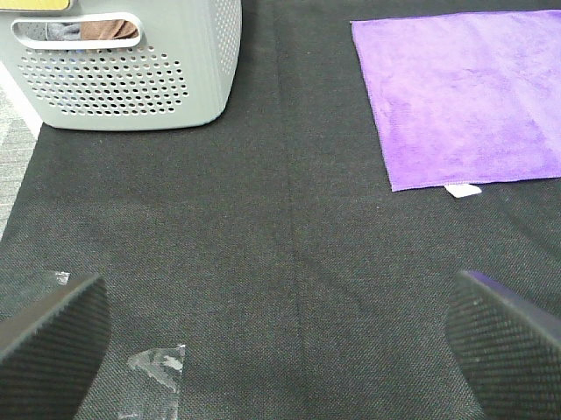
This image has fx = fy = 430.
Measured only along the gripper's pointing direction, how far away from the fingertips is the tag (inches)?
9.2 inches

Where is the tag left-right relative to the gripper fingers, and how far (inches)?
6.1 inches to the right

